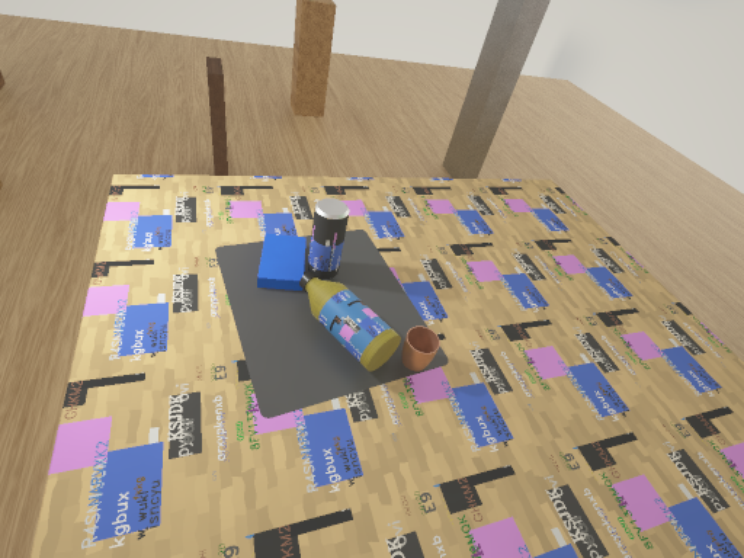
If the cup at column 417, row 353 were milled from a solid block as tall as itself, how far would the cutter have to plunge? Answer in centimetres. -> 4
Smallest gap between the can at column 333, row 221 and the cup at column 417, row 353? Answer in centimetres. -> 17
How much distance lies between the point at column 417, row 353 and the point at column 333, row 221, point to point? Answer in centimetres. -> 23
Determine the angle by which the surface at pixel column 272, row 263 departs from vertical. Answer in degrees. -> 90
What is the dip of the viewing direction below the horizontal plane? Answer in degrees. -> 43
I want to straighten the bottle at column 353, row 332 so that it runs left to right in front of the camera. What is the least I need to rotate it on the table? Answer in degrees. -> 46
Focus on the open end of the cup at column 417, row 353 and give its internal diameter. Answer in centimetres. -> 5
